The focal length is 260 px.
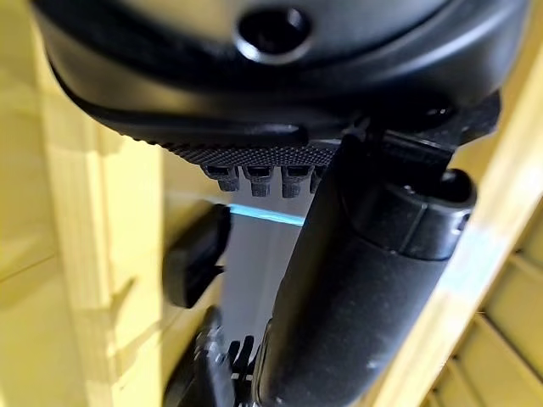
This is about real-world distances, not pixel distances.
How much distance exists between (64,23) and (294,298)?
0.084 meters

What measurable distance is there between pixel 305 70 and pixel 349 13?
0.42 inches

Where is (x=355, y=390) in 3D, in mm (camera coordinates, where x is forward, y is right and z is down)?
(89, 25, 61)

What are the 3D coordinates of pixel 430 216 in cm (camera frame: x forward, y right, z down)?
(5.5, 3.1, 0.1)

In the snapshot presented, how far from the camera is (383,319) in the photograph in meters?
0.071

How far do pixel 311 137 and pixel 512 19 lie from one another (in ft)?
0.135

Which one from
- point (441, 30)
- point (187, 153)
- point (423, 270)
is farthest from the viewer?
point (187, 153)

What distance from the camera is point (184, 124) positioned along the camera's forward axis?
2.49 inches

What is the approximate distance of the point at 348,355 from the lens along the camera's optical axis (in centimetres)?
8.1

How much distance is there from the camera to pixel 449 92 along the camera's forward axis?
5.0 centimetres

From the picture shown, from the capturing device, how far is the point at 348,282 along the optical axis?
67mm

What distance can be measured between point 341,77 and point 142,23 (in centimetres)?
3.7

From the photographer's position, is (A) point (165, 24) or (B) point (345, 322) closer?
(A) point (165, 24)

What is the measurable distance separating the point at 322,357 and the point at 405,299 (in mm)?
35

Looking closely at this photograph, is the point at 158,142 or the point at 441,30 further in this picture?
the point at 158,142

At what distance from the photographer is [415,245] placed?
0.191 feet

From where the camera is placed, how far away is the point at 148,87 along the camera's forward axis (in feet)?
0.180

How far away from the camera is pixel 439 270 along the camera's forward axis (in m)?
0.063

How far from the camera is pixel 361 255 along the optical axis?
6.2 cm

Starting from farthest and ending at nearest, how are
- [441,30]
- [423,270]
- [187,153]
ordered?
[187,153]
[423,270]
[441,30]

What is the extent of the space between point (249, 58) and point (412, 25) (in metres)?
0.028

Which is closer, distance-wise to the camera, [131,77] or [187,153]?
[131,77]

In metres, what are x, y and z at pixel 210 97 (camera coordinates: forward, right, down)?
(0.055, -0.016, -0.025)
